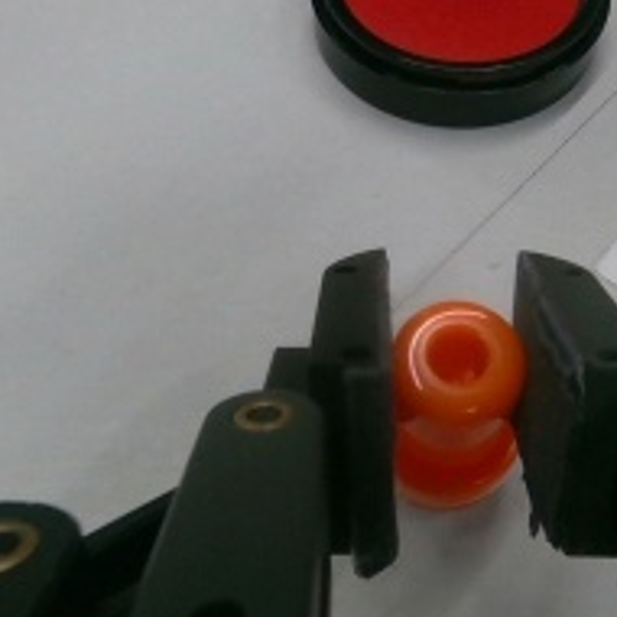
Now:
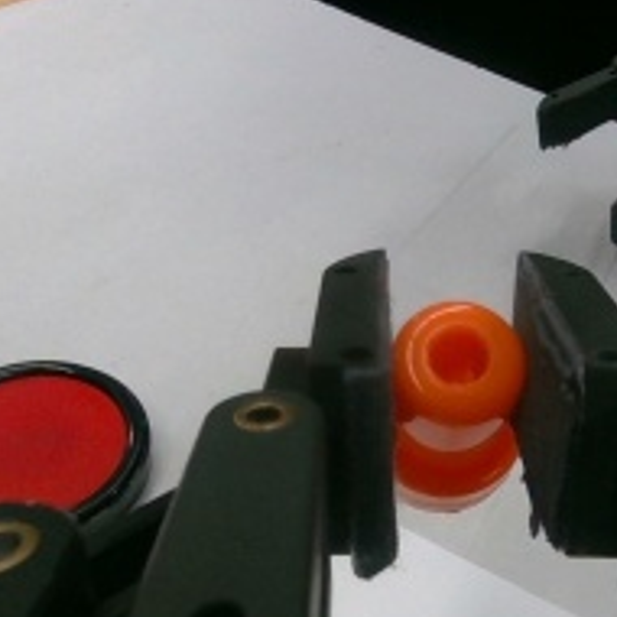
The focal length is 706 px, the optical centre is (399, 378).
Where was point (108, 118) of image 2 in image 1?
out of view
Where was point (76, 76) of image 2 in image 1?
out of view
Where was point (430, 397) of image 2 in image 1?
moved
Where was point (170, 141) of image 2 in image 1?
out of view
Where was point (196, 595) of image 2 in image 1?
on the gripper
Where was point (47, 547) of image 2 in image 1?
on the gripper
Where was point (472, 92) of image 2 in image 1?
out of view
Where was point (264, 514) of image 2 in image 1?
on the gripper
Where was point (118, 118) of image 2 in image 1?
out of view
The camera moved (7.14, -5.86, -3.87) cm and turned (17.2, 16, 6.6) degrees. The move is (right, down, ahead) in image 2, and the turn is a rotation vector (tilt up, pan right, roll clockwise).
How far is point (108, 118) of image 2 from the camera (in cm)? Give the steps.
Same point in image 1: out of view, so can't triangulate
Estimated depth ≈ 36.3 cm
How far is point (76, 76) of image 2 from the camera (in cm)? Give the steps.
Same point in image 1: out of view, so can't triangulate
Estimated depth ≈ 38.3 cm
